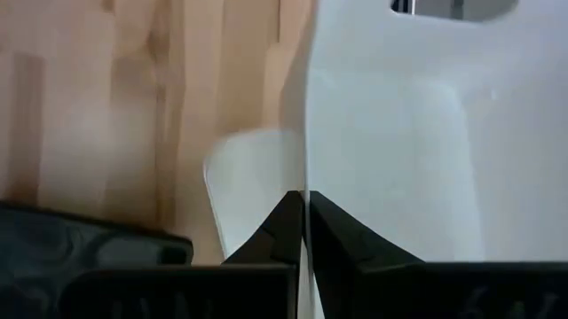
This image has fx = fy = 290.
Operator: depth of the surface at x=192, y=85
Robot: Roughly 274 millimeters.
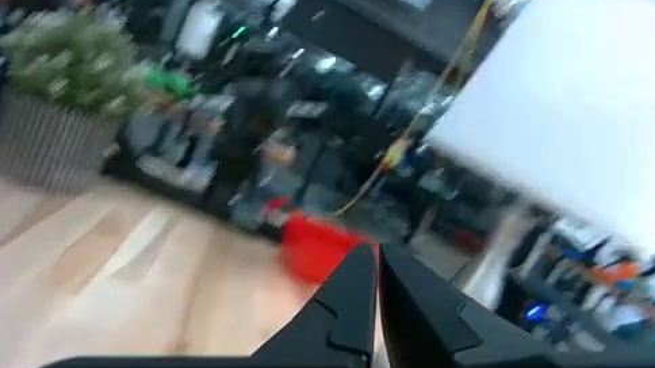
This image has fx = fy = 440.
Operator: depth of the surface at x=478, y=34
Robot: Roughly 4510 millimeters.
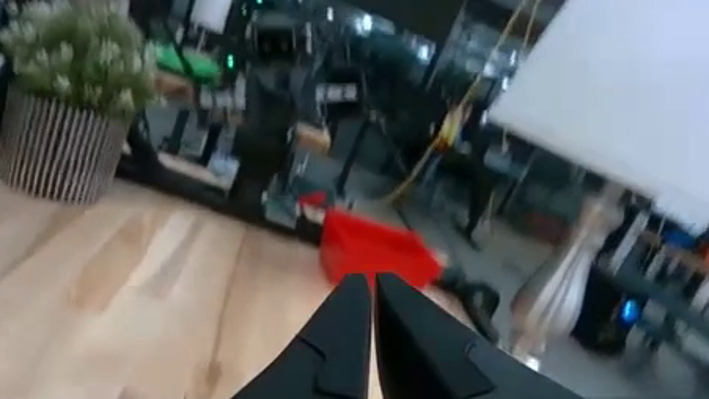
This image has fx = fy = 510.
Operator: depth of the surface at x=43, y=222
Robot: Roughly 525 millimeters.
